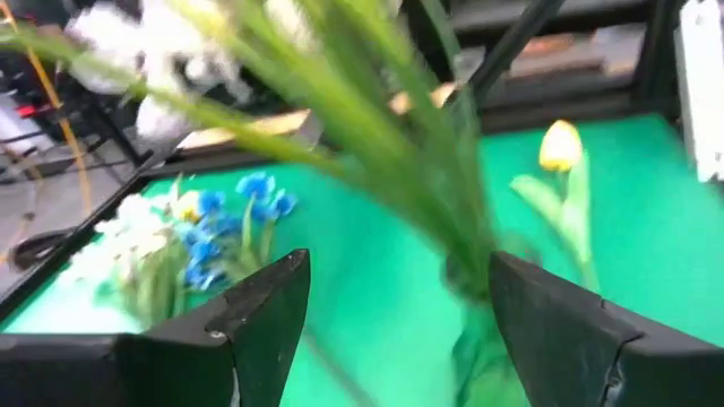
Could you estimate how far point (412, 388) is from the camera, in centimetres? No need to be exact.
24

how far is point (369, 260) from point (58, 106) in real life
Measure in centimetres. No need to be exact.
225

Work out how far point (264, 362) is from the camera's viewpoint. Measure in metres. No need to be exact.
0.07

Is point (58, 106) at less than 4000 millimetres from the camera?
yep

